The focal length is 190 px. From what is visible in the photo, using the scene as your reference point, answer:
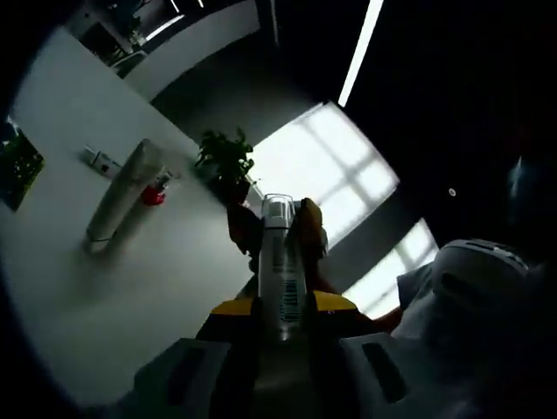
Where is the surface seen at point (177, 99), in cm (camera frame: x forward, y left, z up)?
(253.5, 180.2, 193.9)

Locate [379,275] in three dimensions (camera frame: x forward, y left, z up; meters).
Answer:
(2.321, -1.470, -0.963)

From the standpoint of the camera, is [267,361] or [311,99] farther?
[311,99]

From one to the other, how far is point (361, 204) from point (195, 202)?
91.90 inches

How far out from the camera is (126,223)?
0.189m

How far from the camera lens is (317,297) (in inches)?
3.72

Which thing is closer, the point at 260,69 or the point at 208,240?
the point at 208,240

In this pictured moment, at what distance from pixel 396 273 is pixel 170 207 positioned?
2.963 meters

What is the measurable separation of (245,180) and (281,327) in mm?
1094

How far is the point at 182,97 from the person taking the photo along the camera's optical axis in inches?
99.88

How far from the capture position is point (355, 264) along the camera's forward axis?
2357mm

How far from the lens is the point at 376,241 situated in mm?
2370

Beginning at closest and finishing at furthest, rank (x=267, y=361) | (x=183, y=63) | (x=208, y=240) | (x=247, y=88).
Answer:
1. (x=267, y=361)
2. (x=208, y=240)
3. (x=183, y=63)
4. (x=247, y=88)

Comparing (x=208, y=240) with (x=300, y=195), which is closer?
(x=208, y=240)

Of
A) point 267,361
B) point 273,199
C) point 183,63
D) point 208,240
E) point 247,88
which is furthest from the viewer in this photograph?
point 247,88

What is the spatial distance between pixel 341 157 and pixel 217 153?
2049 millimetres

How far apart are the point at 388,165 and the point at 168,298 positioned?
303.7 cm

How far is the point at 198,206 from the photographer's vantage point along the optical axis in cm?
67.8

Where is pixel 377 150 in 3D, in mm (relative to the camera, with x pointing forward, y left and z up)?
(2497, -1532, 908)

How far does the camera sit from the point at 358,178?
2.491m

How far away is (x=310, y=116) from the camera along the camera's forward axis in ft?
8.457

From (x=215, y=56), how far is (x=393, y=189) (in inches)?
158.93

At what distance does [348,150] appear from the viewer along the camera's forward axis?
252.4cm
